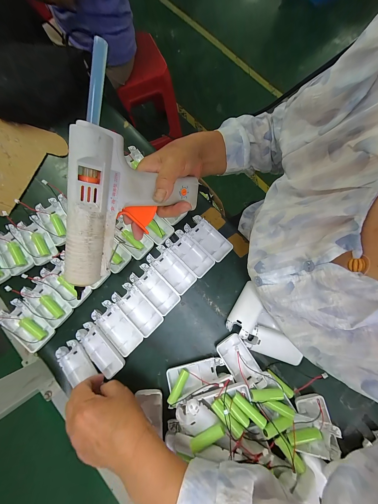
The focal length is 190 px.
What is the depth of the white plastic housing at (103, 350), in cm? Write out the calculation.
Edge pixels: (83, 325), (119, 371)
Physical size ≈ 9.8 cm
Apparent size = √((119 - 83)² + (371 - 325)²) = 58 px
Distance from the camera = focal length · physical size / apparent size = 190 · 9.8 / 58 = 32.1 cm
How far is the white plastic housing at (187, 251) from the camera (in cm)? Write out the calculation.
Edge pixels: (176, 231), (212, 267)
Physical size ≈ 9.6 cm
Apparent size = √((212 - 176)² + (267 - 231)²) = 51 px
Distance from the camera = focal length · physical size / apparent size = 190 · 9.6 / 51 = 35.8 cm
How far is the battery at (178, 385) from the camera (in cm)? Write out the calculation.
Edge pixels: (187, 369), (170, 406)
Physical size ≈ 6.4 cm
Apparent size = √((187 - 170)² + (406 - 369)²) = 41 px
Distance from the camera = focal length · physical size / apparent size = 190 · 6.4 / 41 = 29.7 cm
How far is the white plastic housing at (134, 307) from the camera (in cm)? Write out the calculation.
Edge pixels: (122, 285), (158, 326)
Physical size ≈ 9.7 cm
Apparent size = √((158 - 122)² + (326 - 285)²) = 55 px
Distance from the camera = focal length · physical size / apparent size = 190 · 9.7 / 55 = 33.5 cm
